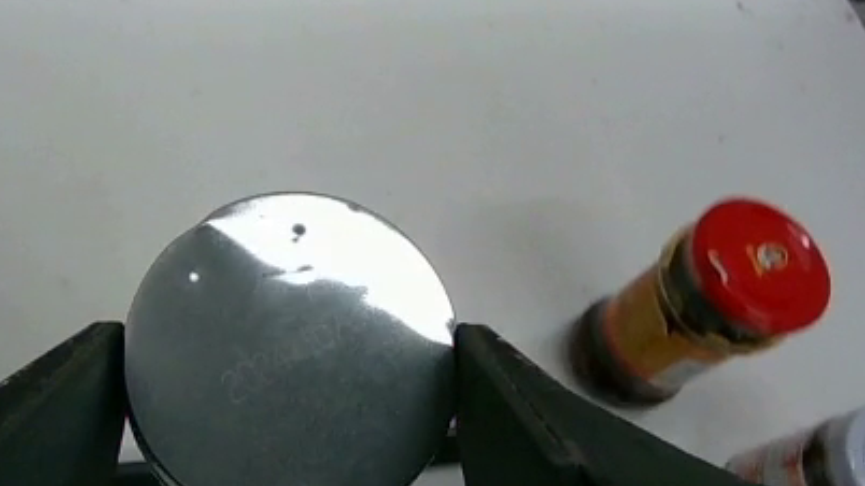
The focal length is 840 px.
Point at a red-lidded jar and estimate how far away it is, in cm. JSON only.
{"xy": [734, 282], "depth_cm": 35.9}
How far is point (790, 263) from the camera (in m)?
0.369
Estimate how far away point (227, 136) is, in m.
0.501
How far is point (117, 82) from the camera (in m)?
0.503
